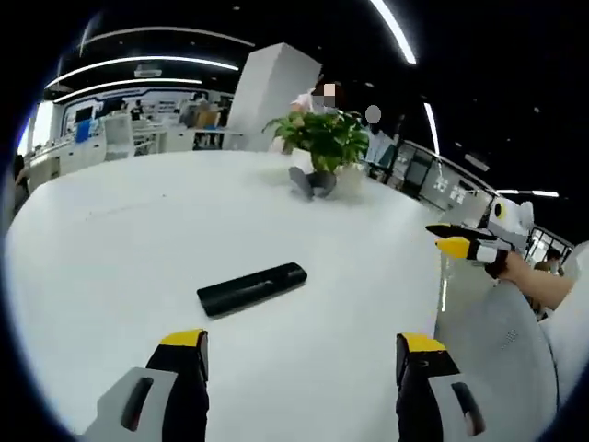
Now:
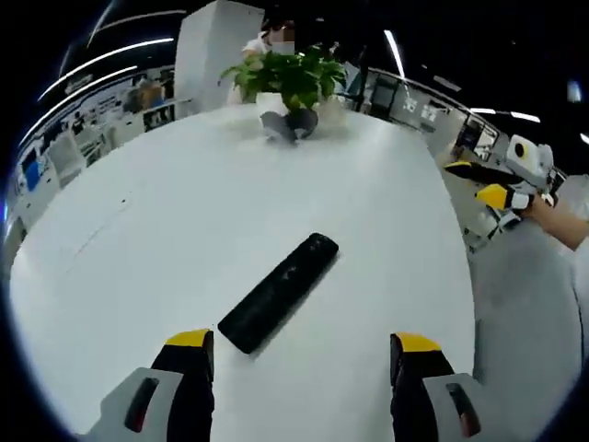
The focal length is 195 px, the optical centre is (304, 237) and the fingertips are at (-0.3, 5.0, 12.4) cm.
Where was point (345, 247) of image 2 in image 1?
[315, 281]
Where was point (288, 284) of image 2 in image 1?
[259, 290]
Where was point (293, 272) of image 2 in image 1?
[268, 284]
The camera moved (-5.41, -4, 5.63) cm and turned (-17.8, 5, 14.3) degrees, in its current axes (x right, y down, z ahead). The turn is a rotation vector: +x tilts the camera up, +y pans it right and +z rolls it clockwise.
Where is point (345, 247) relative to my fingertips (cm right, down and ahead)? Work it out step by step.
Match in image 1: (315, 281)
Lens distortion: small
Without the rotation = (315, 281) rotated by (17.8, -5, -14.3) degrees = (301, 218)
Disparity in x = 301 - 345 = -44 px
Pixels from centre = 301 - 304 = -3 px
Depth = (focal length * move right - pixels from centre * move ahead) / disparity = (195 * (-5.41) - (-3) * 5.63) / (-44) = (-1054.95 - (-16.89)) / (-44) = -1038.06 / (-44) = 23.6 cm
Right of the camera = (x - centre x) * depth / focal length = (345 - 304) * 23.6 / 195 = 5.0 cm
Down from the camera = (y - centre y) * depth / focal length = (247 - 237) * 23.6 / 195 = 1.2 cm
Offset = (right, down, depth) - fingertips = (5.0, 1.2, 23.6) - (-0.3, 5.0, 12.4) = (5.3, -3.8, 11.2) cm
Would closing now pinch that exact spot? no
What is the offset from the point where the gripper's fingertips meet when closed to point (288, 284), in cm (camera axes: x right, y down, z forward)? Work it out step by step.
Match in image 1: (259, 290)
Lens distortion: small
Without the rotation = (259, 290) rotated by (17.8, -5, -14.3) degrees = (250, 240)
Disparity in y = 240 - 284 = -44 px
Pixels from centre = 240 - 237 = 3 px
Depth = (focal length * move down - pixels from centre * move ahead) / disparity = (195 * (-4) - 3 * 5.63) / (-44) = (-780 - 16.89) / (-44) = -796.89 / (-44) = 18.1 cm
Right of the camera = (x - centre x) * depth / focal length = (288 - 304) * 18.1 / 195 = -1.5 cm
Down from the camera = (y - centre y) * depth / focal length = (284 - 237) * 18.1 / 195 = 4.4 cm
Offset = (right, down, depth) - fingertips = (-1.5, 4.4, 18.1) - (-0.3, 5.0, 12.4) = (-1.2, -0.6, 5.7) cm
Would closing now pinch that exact spot? no
